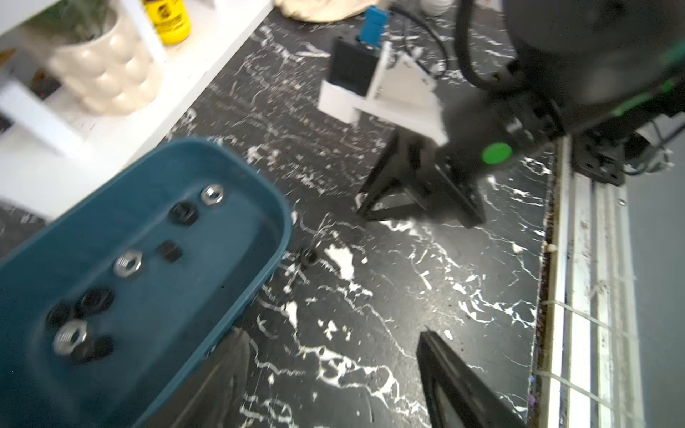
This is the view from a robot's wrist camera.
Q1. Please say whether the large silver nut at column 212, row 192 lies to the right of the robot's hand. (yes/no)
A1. no

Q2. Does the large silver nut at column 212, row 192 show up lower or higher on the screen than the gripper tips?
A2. higher

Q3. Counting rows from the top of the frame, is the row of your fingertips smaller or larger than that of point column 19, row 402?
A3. smaller

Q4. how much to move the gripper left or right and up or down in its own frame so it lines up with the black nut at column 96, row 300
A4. 0.225 meters left, 0.088 meters down

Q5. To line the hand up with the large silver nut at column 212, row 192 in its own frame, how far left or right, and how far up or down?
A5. 0.144 meters left, 0.025 meters down

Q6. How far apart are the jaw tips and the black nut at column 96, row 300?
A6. approximately 0.262 meters

